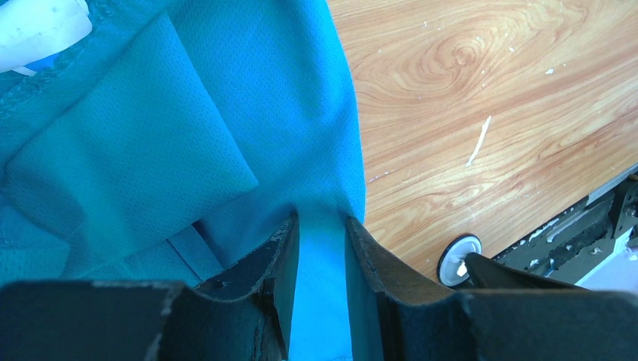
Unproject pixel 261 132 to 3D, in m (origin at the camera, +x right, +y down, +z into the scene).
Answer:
(-0.025, -0.020, 0.131)

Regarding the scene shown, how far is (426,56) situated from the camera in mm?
163

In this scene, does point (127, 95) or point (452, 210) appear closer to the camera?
point (127, 95)

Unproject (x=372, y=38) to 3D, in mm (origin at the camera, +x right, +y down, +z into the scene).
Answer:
(21, -65, 146)

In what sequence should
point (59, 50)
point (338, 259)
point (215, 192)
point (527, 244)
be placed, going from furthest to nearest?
1. point (527, 244)
2. point (338, 259)
3. point (215, 192)
4. point (59, 50)

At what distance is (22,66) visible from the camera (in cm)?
7.8

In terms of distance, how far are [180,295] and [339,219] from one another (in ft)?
0.400

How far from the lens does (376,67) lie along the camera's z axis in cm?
15.2

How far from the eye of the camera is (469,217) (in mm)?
230

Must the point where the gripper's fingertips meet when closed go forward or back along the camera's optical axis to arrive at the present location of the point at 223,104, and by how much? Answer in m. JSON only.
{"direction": "back", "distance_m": 0.027}

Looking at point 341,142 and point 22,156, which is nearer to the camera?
point 22,156

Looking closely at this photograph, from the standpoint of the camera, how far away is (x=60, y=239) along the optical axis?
0.097 metres

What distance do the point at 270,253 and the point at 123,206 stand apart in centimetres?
5.3

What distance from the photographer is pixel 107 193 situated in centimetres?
10.4

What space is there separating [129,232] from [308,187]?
69 mm

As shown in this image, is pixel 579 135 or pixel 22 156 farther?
pixel 579 135

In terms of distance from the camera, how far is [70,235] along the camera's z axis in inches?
4.01

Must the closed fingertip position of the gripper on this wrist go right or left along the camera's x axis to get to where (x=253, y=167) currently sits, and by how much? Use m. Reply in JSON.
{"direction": "left", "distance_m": 0.028}

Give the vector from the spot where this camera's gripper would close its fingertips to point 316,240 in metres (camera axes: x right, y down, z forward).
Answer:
(-0.003, 0.011, 0.012)

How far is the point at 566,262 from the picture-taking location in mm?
334

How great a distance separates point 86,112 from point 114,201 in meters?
0.029

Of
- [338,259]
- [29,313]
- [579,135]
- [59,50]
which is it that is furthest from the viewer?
[579,135]

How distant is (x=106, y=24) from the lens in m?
0.085

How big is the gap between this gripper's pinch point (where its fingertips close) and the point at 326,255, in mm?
28

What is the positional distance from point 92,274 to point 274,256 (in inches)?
2.83

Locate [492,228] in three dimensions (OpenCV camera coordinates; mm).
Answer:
(129, 34, 249)

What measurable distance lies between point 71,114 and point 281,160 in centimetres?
7.1
